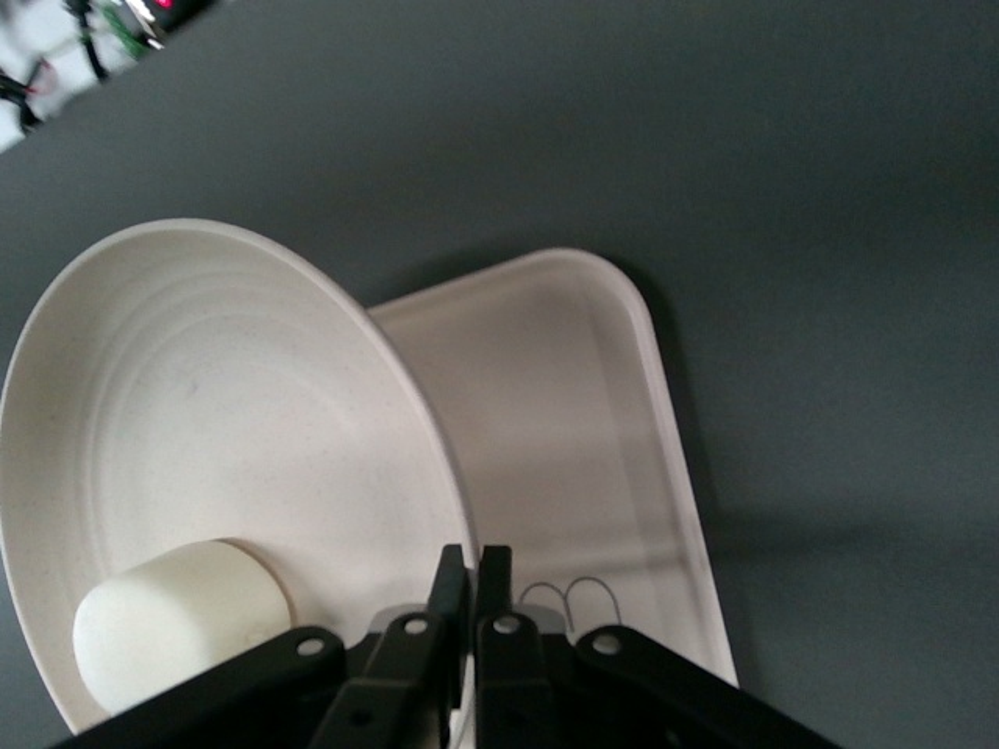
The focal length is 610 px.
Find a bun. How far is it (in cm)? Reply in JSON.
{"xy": [170, 626], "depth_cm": 17.5}
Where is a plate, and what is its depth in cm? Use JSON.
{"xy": [234, 404], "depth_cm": 18.3}
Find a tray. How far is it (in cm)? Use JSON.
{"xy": [545, 404], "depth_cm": 23.4}
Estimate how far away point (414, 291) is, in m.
0.259
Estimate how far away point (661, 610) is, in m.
0.221
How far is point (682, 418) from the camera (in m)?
0.218
